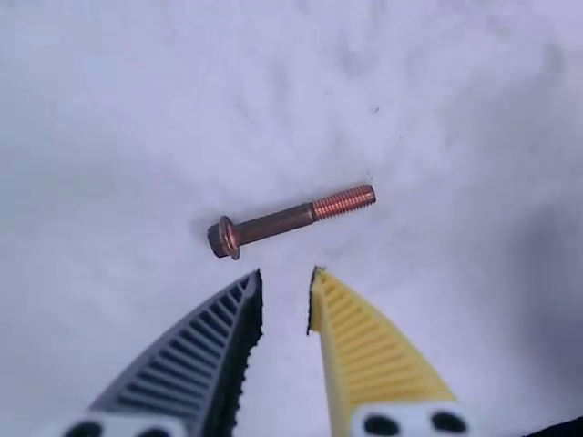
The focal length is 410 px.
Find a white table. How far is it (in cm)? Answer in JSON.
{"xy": [109, 109], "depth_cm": 17.0}
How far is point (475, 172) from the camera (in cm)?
18.7
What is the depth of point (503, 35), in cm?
16.1
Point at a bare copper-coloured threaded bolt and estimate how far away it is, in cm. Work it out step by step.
Position in the image: (291, 219)
Edges: (209, 242), (367, 206)
Size in the image = √((367 - 209)² + (242 - 206)²) = 162 px
Real size ≈ 7.4 cm
Depth = focal length · real size / size in the image = 410 · 7.4 / 162 = 18.7 cm
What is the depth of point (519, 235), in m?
0.203
